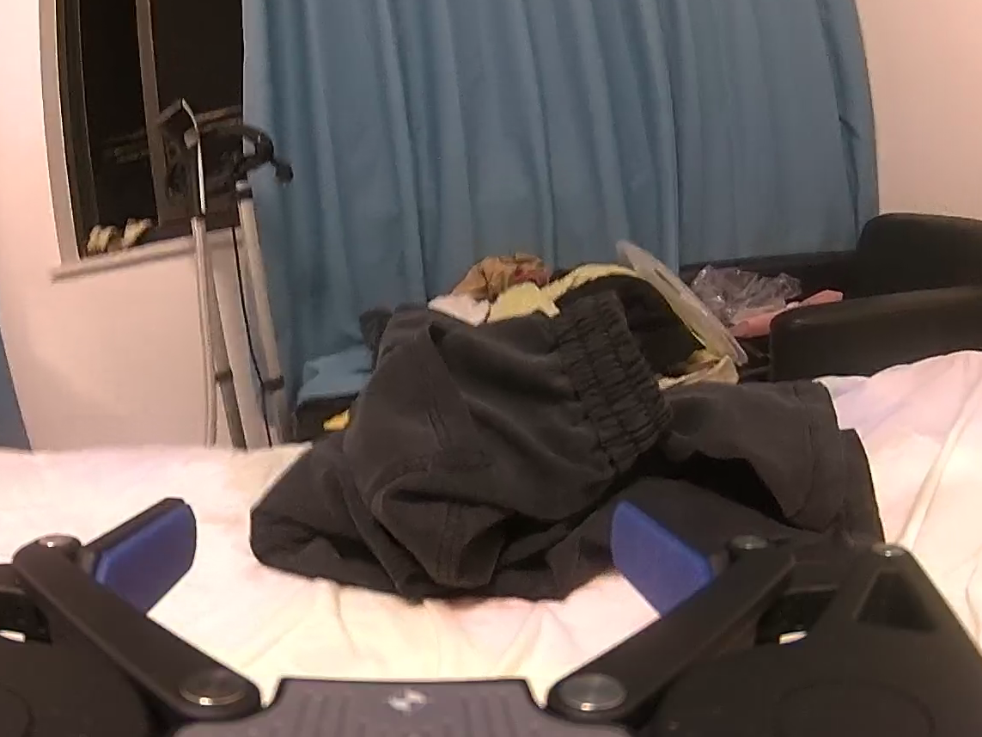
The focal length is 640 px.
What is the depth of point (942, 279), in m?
1.052
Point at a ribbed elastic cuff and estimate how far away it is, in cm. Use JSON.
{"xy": [612, 375], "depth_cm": 37.8}
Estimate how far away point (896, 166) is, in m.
1.316
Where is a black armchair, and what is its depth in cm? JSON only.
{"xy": [902, 262], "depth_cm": 120.9}
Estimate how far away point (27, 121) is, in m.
1.623
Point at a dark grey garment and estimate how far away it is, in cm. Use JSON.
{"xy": [487, 453], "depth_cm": 39.4}
